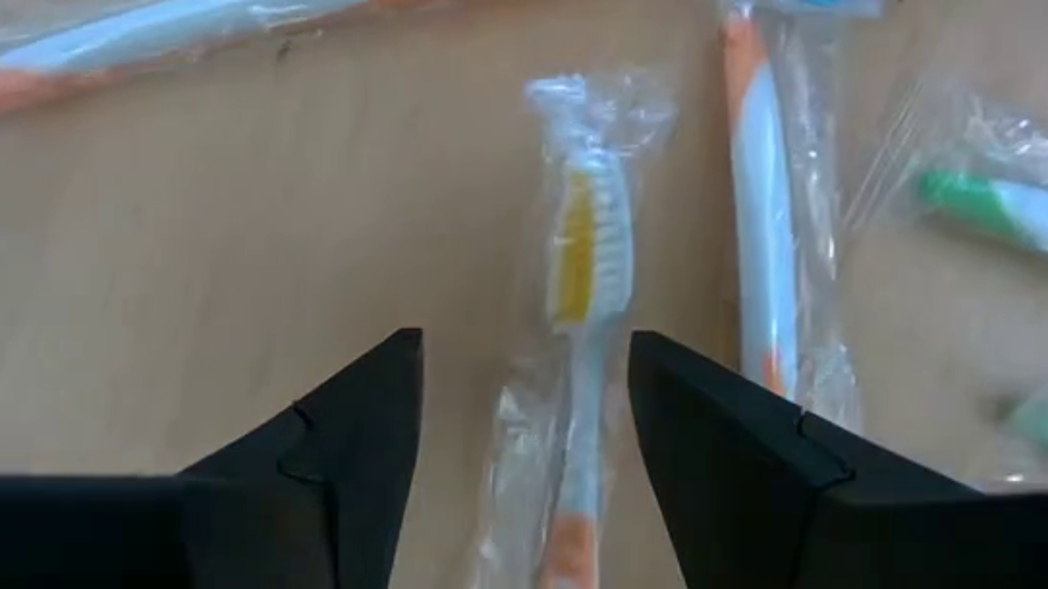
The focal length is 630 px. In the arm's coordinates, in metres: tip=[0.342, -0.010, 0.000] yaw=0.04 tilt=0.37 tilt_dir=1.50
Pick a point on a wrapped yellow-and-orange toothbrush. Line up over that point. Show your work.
Wrapped yellow-and-orange toothbrush: at (574, 280)
Spot straight below the gripper: (520, 352)
Error right in the picture ≈ 0.010 m
Error up in the picture ≈ 0.013 m
Picture right, in the arm's axes = (cos(yaw), sin(yaw)) = (cos(0.04), sin(0.04)) = (0.999, 0.040)
Picture up, in the arm's axes = (-sin(yaw), cos(yaw)) = (-0.040, 0.999)
Move = error right × picture right + error up × picture up = 0.010 × (0.999, 0.040) + 0.013 × (-0.040, 0.999) = (0.009, 0.013) m
New position = tip + move = (0.342, -0.010) + (0.009, 0.013) = (0.351, 0.003) m
Length of the move = √(0.009² + 0.013²) = 0.016 m
Lined up before moving (within 0.02 m)? 0.016 < 0.02, so yes
